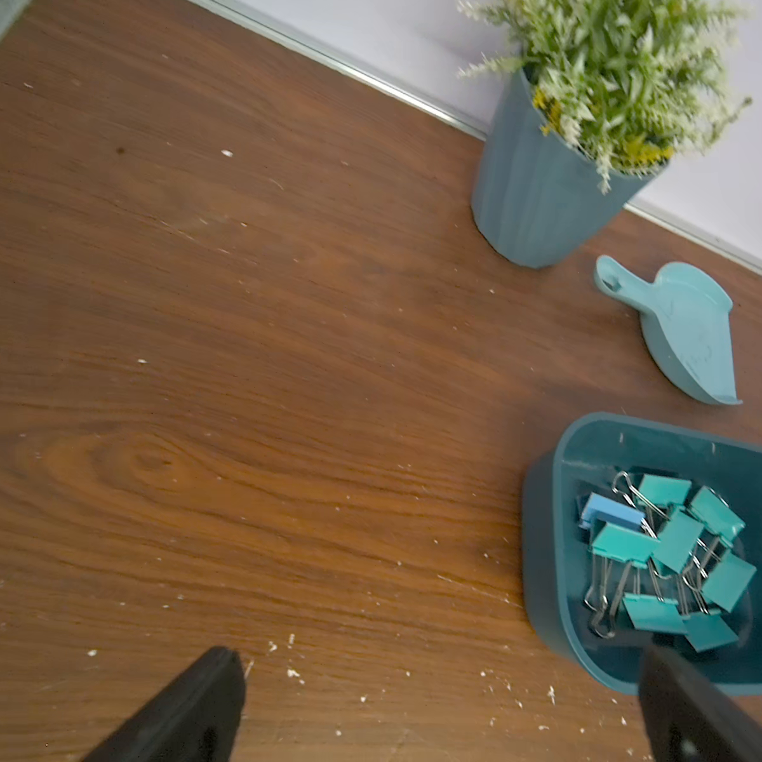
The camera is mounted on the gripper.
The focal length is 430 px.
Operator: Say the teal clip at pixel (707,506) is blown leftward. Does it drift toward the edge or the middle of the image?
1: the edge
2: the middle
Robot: 2
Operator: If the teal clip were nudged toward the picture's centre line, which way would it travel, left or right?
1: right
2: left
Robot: 2
